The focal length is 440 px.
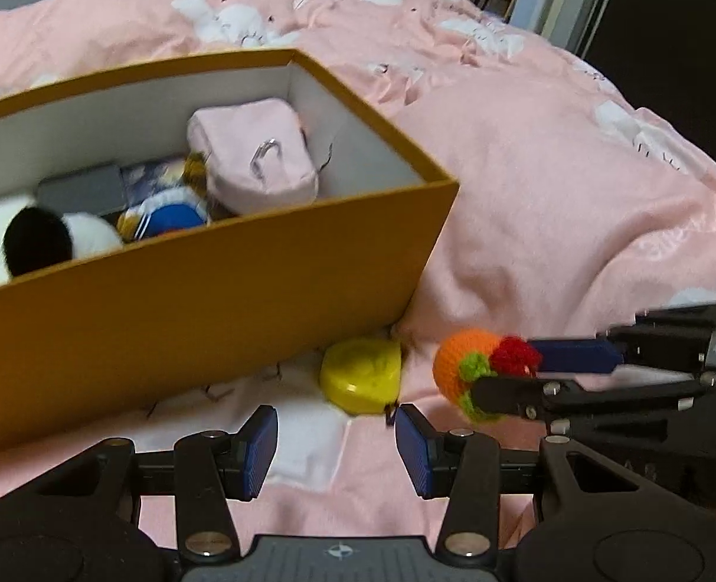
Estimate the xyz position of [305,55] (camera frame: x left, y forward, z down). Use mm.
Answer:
(41, 326, -195)

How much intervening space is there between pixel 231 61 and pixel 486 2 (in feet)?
15.093

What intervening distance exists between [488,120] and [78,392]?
13.03 inches

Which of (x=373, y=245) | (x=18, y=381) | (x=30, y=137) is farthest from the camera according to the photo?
(x=30, y=137)

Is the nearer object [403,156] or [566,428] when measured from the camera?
[566,428]

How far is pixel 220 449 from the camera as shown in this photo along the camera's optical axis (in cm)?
10.2

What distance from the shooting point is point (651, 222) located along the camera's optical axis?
244 mm

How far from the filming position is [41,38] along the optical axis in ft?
1.179

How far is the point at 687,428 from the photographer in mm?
99

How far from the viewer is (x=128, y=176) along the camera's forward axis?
1.050 ft

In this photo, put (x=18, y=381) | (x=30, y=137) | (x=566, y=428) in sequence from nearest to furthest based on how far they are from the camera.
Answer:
(x=566, y=428)
(x=18, y=381)
(x=30, y=137)

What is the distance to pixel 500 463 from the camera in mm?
92

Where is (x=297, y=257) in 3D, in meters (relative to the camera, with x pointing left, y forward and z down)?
(0.028, 0.205, -0.016)

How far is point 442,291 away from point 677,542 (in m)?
0.245

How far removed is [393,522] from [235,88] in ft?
1.124

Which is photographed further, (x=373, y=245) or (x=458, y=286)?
(x=458, y=286)

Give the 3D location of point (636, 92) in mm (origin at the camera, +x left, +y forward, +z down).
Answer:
(-1224, 1499, -876)

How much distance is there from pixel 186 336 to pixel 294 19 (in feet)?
2.199

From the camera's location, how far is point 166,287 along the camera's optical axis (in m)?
0.174

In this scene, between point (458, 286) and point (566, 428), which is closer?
point (566, 428)

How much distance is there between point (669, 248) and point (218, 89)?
1.183 ft

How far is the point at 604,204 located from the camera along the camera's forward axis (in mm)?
253

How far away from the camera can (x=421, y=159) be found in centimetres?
24.8
